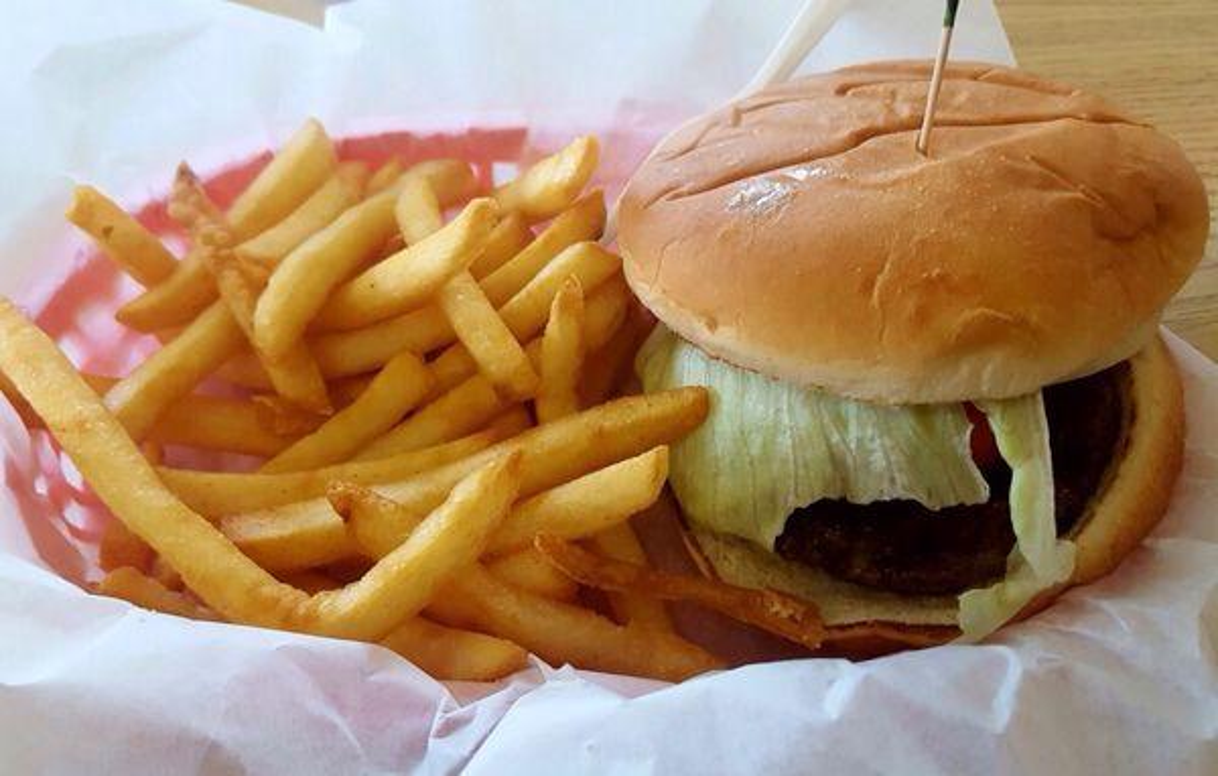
**Question:** Depth reading at the french fry at 534,470?
Options: 36.9 cm | 17.9 cm
**Answer:** 36.9 cm

**Question:** So how far away from us is the top bun at 916,232 in this picture?
Options: 151.3 cm | 311.9 cm | 35.6 cm | 73.4 cm
**Answer:** 35.6 cm

**Question:** Estimate, in the real 3D scene, the distance from the french fry at 534,470 to the surface at 861,431.
Options: 6.2 cm | 3.9 cm
**Answer:** 6.2 cm

**Question:** How far is the burger from me, looking through this camera?
Options: 49.3 cm | 35.0 cm | 69.3 cm | 24.9 cm
**Answer:** 35.0 cm

**Question:** I'm trying to figure out if the surface at 658,112 or the beef patty is closer to the camera. Which?
Options: the surface at 658,112 | the beef patty
**Answer:** the beef patty

**Question:** is the bottom bun at 938,614 closer than 21 cm to the camera
Options: Yes | No
**Answer:** No

**Question:** How far back from the lens is the surface at 536,80?
Options: 18.2 cm | 45.8 cm | 28.9 cm | 11.5 cm
**Answer:** 45.8 cm

